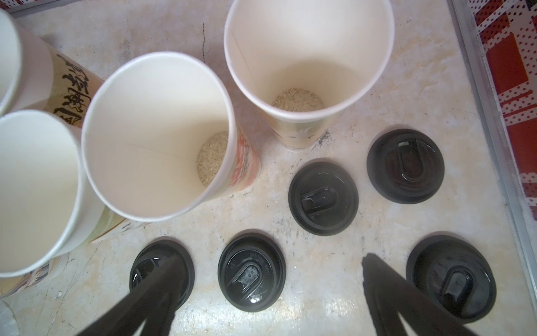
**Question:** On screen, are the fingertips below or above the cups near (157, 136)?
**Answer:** In the picture, the fingertips are below the cups near (157, 136).

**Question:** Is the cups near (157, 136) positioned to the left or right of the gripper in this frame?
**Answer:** Left, as far as I can tell.

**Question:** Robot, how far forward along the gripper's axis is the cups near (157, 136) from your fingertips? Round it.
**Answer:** About 3 inches, forward only.

